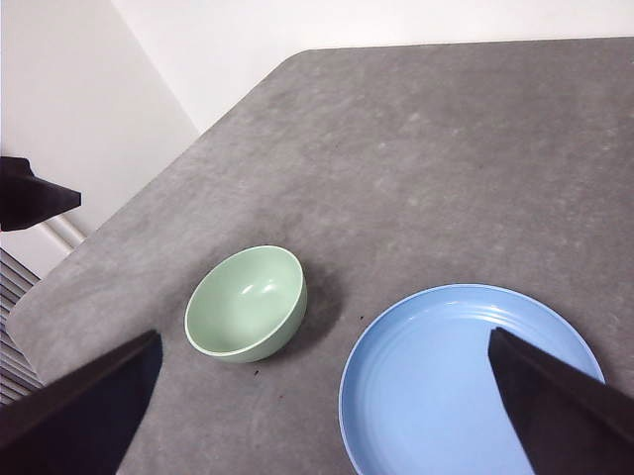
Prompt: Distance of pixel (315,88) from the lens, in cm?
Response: 85.2cm

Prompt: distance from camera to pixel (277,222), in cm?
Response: 62.1cm

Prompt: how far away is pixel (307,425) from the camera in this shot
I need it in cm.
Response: 40.3cm

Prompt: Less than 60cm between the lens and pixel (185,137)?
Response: No

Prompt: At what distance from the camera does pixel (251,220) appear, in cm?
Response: 64.6cm

